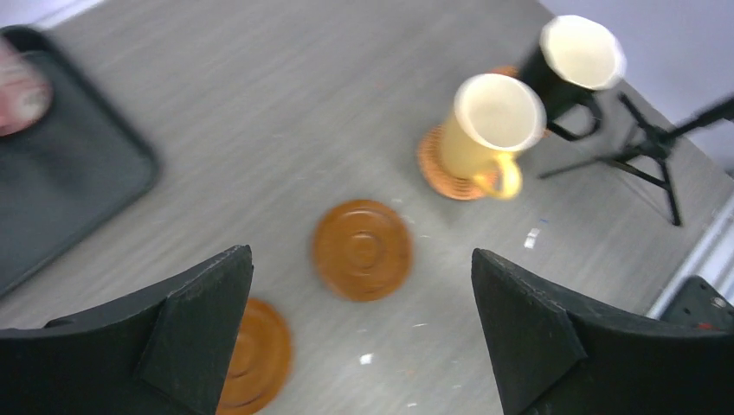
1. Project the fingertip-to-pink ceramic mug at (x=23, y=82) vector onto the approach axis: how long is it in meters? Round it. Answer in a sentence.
Along the gripper's pointing direction, the pink ceramic mug at (x=23, y=82) lies ahead of the fingertips by 0.25 meters.
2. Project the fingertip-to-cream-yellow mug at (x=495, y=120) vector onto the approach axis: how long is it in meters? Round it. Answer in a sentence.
Along the gripper's pointing direction, the cream-yellow mug at (x=495, y=120) lies ahead of the fingertips by 0.23 meters.
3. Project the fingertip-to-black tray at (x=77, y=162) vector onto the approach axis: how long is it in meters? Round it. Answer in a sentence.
Along the gripper's pointing direction, the black tray at (x=77, y=162) lies ahead of the fingertips by 0.20 meters.
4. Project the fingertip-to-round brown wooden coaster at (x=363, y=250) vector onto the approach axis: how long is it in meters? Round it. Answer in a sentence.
Along the gripper's pointing direction, the round brown wooden coaster at (x=363, y=250) lies ahead of the fingertips by 0.14 meters.
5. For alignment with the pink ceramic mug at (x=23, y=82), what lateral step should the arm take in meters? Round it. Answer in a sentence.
Seen from the wrist camera, the pink ceramic mug at (x=23, y=82) is offset from the fingertips by 0.34 meters to the left.
